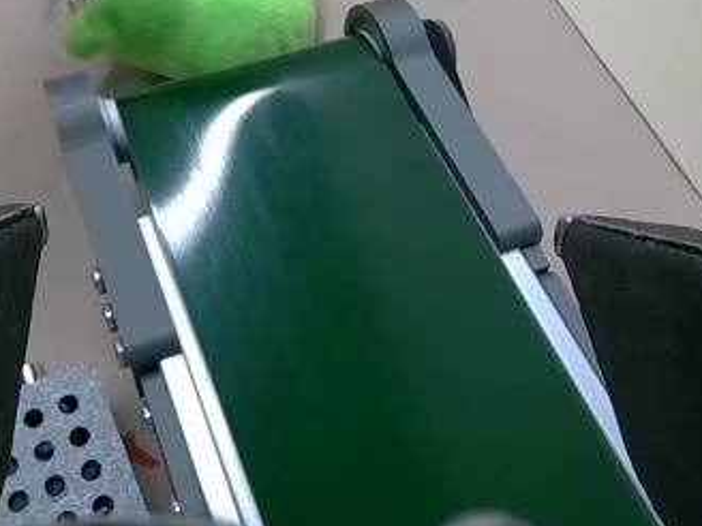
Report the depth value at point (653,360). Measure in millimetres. roughly 89 millimetres
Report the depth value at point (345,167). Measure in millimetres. roughly 235 millimetres
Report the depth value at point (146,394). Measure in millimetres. roughly 196 millimetres
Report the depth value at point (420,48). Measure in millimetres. roughly 257 millimetres
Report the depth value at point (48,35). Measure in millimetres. roughly 323 millimetres
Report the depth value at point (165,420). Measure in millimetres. roughly 193 millimetres
